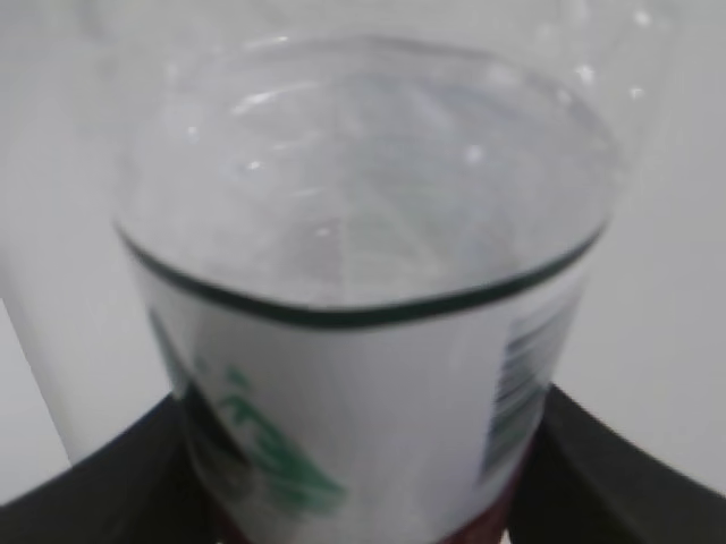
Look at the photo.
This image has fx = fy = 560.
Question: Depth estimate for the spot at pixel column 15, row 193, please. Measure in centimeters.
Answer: 53.7

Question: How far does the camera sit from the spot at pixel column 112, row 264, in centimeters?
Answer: 53.1

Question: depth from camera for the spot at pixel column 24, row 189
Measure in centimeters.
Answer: 53.7

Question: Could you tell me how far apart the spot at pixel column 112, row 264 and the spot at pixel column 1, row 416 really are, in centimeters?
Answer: 15.4

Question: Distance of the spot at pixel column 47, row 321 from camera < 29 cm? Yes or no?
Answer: no

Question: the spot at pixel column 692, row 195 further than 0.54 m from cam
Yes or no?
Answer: no

